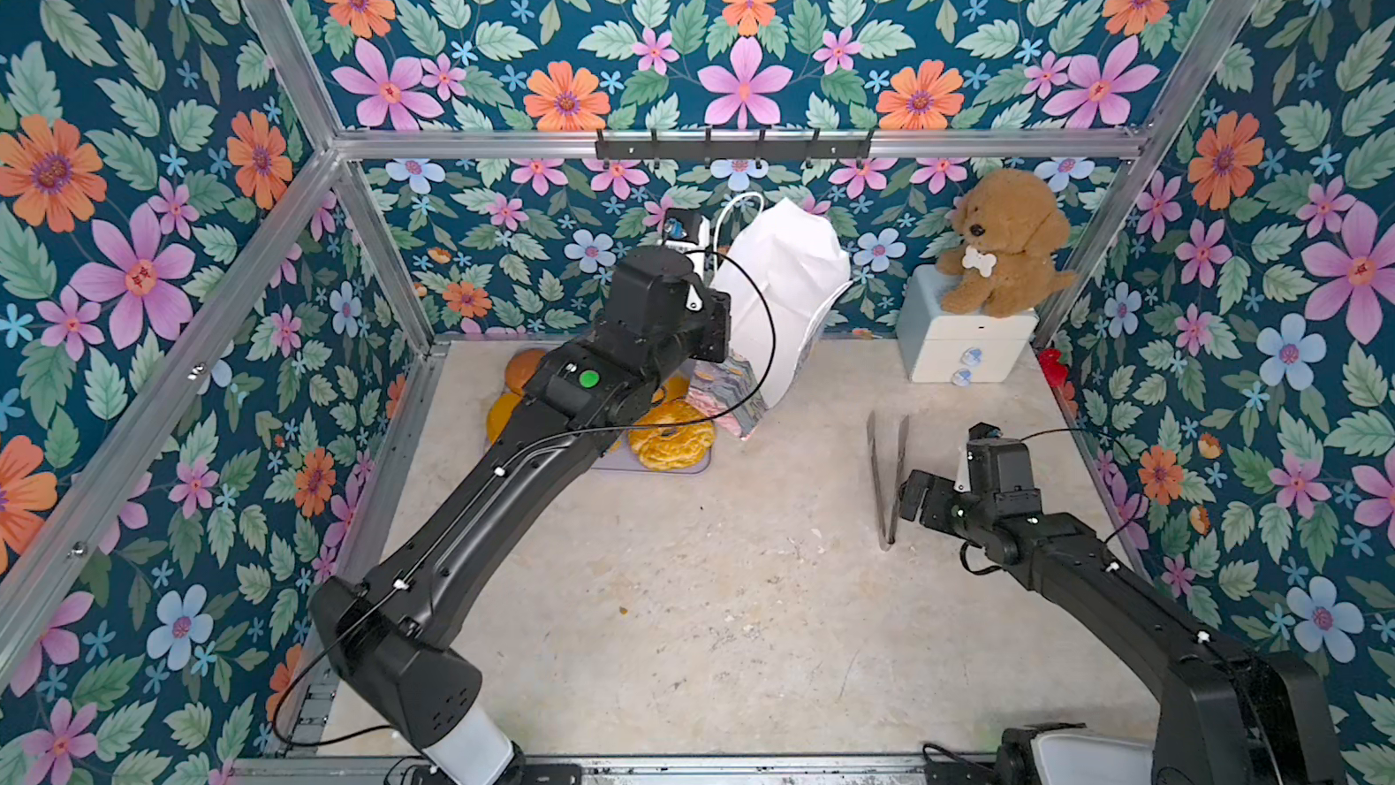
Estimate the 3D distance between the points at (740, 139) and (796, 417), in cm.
45.2
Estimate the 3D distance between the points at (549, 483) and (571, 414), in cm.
5.4
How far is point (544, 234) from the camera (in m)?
1.10
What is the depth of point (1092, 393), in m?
1.12
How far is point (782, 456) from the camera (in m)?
1.06
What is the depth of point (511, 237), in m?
1.10
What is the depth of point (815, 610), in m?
0.90
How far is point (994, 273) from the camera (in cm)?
97.5
